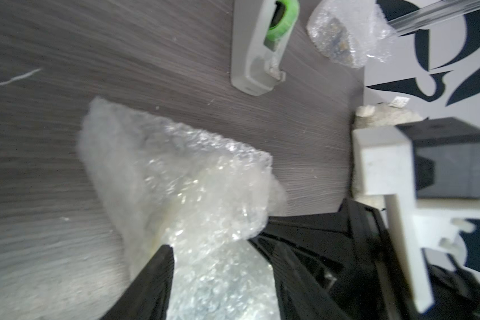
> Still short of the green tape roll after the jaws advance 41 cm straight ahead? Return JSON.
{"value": false}
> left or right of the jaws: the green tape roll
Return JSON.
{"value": "right"}
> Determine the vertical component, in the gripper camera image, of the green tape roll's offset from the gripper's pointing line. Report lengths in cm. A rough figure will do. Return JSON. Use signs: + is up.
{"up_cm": 12}
